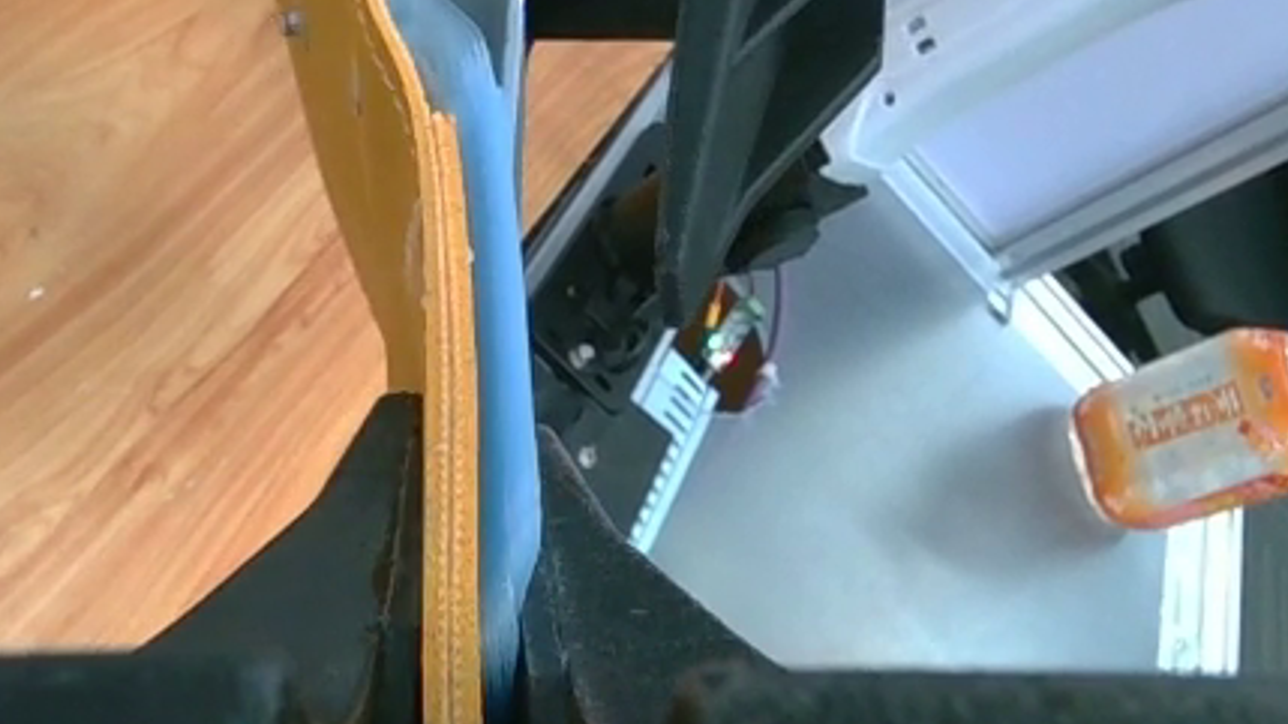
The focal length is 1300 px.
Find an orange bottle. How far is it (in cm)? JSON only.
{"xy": [1217, 431], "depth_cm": 80.7}
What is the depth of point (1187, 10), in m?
0.797
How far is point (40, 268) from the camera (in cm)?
50.0
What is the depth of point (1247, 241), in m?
2.338
